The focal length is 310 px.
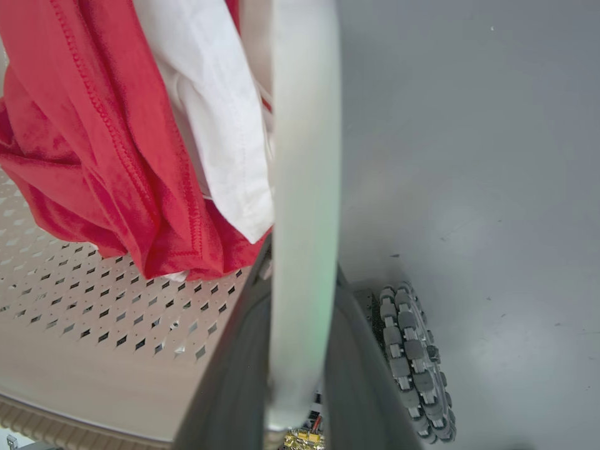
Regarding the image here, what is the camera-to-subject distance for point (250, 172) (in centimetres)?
15.7

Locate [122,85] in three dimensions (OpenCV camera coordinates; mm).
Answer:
(-82, -65, 136)

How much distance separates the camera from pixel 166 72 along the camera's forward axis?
0.14 meters

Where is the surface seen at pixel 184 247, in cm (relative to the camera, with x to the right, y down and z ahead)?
(-6.7, 1.3, 17.4)

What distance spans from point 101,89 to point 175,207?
0.06 meters

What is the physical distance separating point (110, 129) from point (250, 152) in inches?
2.60

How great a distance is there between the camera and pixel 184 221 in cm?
16.1

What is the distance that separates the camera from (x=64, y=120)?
14.5 centimetres

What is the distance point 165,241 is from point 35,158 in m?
0.09

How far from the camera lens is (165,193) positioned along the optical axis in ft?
0.52

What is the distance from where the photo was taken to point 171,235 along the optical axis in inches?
6.79

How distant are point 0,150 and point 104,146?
0.313 feet

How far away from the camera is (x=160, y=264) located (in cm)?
18.1

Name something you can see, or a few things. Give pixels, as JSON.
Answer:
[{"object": "ribbed roller wheel", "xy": [414, 355]}]

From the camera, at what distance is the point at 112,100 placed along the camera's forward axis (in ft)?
0.45
